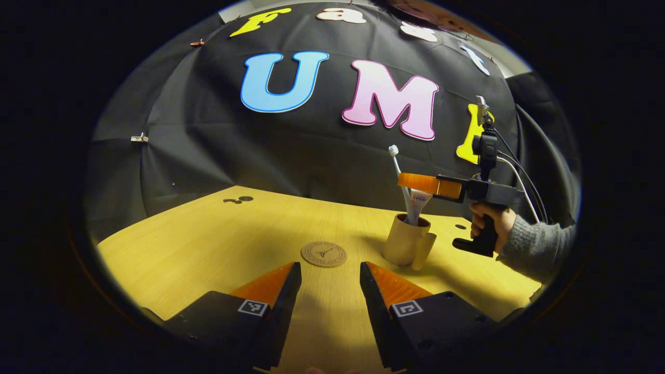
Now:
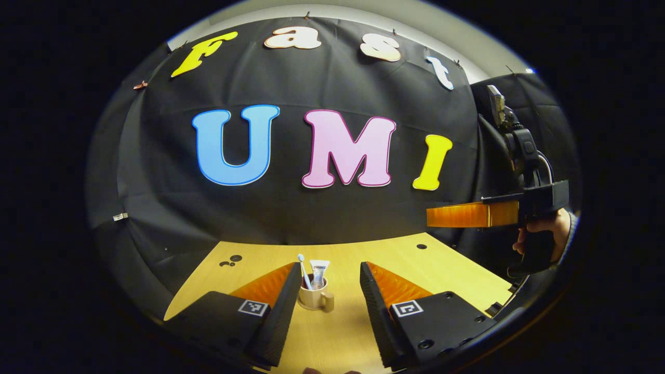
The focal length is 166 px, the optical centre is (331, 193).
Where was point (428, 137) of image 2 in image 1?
[470, 105]
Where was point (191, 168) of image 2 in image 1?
[232, 99]
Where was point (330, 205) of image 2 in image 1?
[368, 148]
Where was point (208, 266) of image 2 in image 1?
[209, 200]
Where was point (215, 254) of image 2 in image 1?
[224, 193]
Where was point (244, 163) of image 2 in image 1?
[286, 93]
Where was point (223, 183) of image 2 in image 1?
[259, 110]
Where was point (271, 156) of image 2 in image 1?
[314, 89]
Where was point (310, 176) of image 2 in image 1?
[352, 111]
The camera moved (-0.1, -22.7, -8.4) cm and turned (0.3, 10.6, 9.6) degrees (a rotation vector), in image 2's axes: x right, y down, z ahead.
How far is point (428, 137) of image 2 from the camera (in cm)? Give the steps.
Same point in image 1: (470, 105)
Lens distortion: too large to triangulate
Depth: about 61.1 cm
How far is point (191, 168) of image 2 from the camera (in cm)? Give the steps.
Same point in image 1: (232, 99)
Lens distortion: too large to triangulate
Depth: about 45.6 cm
